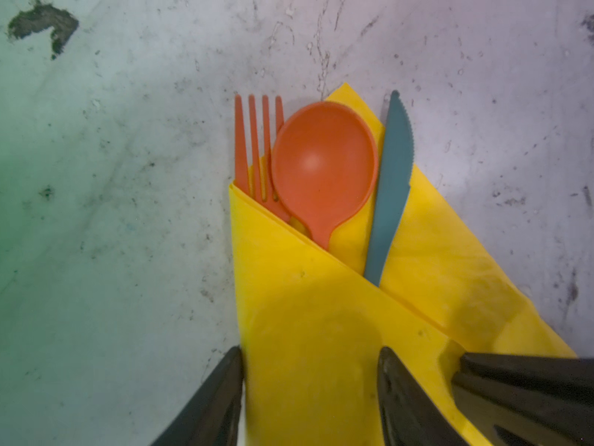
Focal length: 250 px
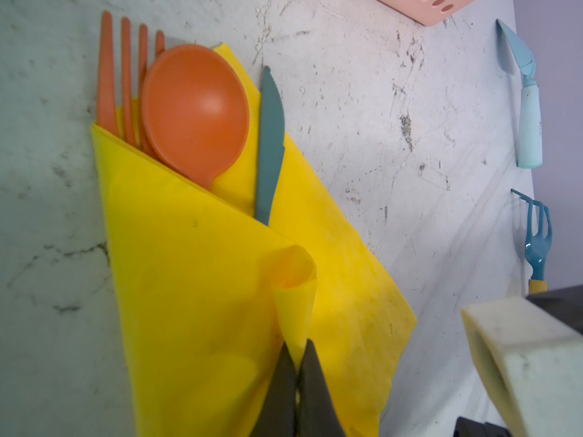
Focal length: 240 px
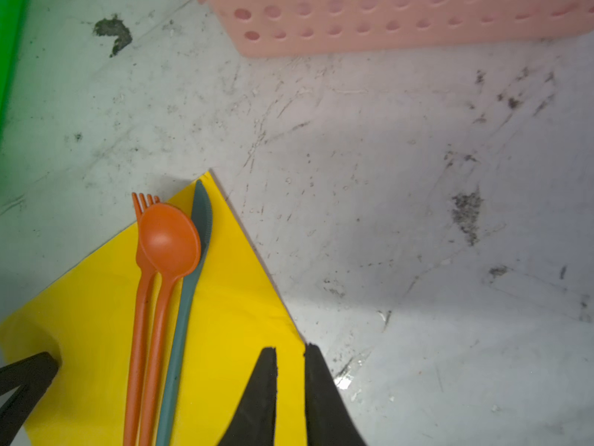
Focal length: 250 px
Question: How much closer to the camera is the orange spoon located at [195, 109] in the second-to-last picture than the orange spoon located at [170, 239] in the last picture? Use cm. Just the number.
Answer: 4.9

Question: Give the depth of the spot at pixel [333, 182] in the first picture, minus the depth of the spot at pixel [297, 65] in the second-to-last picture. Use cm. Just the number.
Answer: -3.8

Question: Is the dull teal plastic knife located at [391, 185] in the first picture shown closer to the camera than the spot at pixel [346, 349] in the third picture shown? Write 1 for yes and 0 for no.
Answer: 1

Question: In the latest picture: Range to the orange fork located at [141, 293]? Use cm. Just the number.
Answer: 15.9

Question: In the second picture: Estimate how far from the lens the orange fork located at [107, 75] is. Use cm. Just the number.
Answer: 9.0

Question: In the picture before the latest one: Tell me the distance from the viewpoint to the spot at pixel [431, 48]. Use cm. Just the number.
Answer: 22.0

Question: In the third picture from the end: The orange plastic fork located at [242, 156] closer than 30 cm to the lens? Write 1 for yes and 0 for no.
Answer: 1

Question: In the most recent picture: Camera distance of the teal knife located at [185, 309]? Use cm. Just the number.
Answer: 15.8

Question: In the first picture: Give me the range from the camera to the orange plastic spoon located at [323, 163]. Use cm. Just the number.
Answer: 9.8

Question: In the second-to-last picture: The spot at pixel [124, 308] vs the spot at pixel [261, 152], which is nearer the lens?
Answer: spot at pixel [124, 308]

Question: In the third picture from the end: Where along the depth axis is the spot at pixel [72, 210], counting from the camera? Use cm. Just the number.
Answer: 11.7

